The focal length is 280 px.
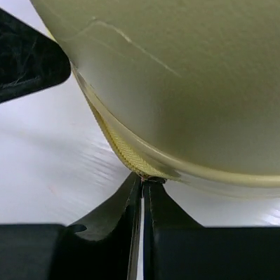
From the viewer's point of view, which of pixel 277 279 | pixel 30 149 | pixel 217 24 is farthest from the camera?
pixel 30 149

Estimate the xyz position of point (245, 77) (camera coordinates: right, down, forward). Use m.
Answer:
(0.027, -0.016, 0.069)

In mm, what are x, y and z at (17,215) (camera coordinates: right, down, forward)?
(-111, 68, 252)

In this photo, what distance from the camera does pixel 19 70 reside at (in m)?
0.09

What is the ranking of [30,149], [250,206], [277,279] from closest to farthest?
[277,279], [250,206], [30,149]

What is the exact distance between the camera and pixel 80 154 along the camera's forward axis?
0.26 metres

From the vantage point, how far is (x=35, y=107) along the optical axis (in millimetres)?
291

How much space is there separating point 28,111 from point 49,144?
49 mm

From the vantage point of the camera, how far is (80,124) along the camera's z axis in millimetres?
271

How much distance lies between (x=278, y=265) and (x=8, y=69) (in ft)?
0.29

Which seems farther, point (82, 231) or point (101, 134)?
point (101, 134)

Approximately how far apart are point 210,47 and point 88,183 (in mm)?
201

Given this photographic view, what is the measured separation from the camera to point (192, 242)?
0.105 ft

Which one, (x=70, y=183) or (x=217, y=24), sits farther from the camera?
(x=70, y=183)

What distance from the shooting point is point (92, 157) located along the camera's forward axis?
0.838 feet

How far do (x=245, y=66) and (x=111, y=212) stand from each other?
0.06 m

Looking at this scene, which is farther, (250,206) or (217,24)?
(250,206)

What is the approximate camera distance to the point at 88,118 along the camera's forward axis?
272 mm

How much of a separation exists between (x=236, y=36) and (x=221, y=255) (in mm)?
50

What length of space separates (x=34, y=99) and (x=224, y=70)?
0.26 metres

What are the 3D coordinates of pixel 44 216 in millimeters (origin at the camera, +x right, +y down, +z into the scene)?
(-84, 67, 245)

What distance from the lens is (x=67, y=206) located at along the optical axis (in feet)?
0.80

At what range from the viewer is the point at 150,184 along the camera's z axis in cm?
12.3
